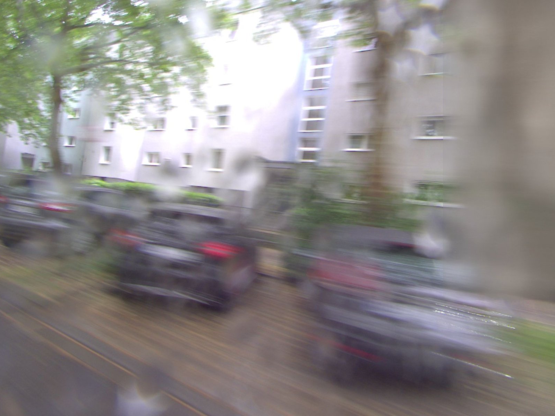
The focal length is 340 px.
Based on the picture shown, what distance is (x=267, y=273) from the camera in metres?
8.52

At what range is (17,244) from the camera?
25.8ft

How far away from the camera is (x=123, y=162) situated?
28427 millimetres

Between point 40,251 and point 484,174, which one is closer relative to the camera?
point 40,251

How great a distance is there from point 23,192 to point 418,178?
13.4 m

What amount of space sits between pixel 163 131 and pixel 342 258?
2710 centimetres

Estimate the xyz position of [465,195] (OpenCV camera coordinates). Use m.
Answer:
(7.62, -0.48, 13.44)

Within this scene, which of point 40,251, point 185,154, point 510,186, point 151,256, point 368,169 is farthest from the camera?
point 185,154

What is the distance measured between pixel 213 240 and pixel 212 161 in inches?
761

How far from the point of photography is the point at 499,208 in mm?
12761

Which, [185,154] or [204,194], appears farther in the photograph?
[185,154]

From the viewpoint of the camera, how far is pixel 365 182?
7.06 meters

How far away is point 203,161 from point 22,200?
16.1 meters

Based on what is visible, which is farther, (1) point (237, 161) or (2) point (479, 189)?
(1) point (237, 161)

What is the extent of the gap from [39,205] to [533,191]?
15.7 metres

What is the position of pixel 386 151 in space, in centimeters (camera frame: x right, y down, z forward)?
(222, -110, 686)

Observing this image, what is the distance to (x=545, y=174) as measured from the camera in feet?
39.5

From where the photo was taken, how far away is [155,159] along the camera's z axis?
28.7 m

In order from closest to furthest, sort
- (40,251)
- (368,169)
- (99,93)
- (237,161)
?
(99,93) < (368,169) < (40,251) < (237,161)

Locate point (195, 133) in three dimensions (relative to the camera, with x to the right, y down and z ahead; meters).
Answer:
(-5.51, -4.82, 23.64)

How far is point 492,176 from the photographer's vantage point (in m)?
13.0

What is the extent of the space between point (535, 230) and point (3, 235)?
1565 cm

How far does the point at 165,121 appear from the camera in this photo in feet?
92.4
